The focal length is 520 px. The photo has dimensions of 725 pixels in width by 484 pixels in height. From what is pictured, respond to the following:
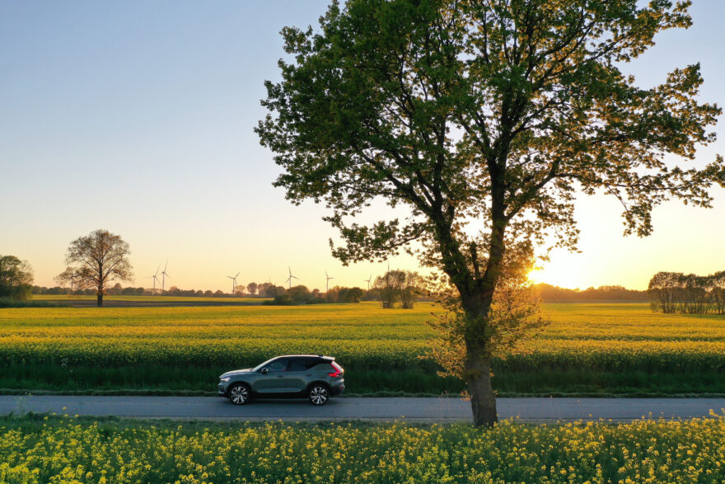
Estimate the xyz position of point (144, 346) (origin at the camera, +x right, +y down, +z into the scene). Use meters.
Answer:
(-10.93, 5.25, 26.74)

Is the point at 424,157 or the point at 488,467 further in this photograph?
the point at 424,157

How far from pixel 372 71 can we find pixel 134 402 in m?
15.0

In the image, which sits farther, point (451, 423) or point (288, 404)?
point (288, 404)

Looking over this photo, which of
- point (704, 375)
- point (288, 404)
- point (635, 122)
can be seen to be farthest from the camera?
point (704, 375)

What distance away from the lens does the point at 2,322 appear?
5279 centimetres

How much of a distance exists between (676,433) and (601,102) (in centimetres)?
718

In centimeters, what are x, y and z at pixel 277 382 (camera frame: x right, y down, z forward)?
(-310, 510, 1929)

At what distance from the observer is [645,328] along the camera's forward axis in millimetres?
46046

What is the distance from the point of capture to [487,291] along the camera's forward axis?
13236 millimetres

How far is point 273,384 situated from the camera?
19.3m

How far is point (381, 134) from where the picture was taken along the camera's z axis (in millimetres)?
12022

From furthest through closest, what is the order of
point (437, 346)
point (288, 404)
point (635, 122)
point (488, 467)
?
1. point (288, 404)
2. point (437, 346)
3. point (635, 122)
4. point (488, 467)

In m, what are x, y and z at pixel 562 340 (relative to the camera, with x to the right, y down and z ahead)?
(12.13, 5.99, 31.64)

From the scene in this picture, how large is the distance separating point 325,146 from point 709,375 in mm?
21391

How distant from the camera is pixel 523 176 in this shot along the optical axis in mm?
13743

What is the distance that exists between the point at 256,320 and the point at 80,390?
33914mm

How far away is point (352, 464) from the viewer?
8366 millimetres

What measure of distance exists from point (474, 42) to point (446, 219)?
443cm

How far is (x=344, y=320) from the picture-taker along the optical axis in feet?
184

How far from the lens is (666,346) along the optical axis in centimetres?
2757

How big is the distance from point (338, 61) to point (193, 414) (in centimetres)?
1215
